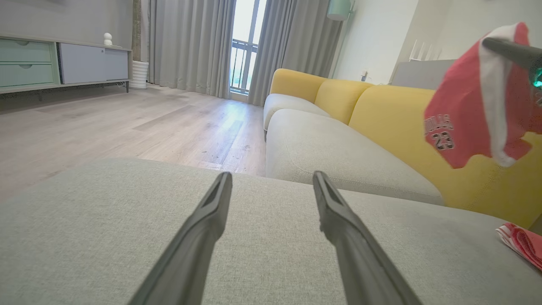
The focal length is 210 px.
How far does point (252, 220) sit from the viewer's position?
0.288 metres

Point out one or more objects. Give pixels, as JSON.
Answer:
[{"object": "garment", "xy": [469, 105]}]

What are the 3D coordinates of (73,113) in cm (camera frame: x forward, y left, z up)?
(151.1, 149.7, 36.8)

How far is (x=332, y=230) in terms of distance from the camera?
0.080 meters

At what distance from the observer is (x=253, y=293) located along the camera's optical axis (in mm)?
194

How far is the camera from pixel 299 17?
314.7 cm

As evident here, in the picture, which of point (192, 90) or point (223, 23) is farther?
point (192, 90)

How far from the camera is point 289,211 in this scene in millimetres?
327

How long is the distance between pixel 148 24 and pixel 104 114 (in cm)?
228.9

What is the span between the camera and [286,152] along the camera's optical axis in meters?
0.741

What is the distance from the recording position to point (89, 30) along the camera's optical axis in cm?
209.1

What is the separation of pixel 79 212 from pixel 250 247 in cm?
21.6

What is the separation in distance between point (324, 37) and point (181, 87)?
2.483 meters

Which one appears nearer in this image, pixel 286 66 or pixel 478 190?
pixel 478 190

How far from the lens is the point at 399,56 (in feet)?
5.427

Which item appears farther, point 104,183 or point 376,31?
point 376,31

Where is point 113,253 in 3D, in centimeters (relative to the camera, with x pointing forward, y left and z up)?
(20.4, 15.9, -9.3)

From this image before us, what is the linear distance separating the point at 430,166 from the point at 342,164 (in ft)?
1.398
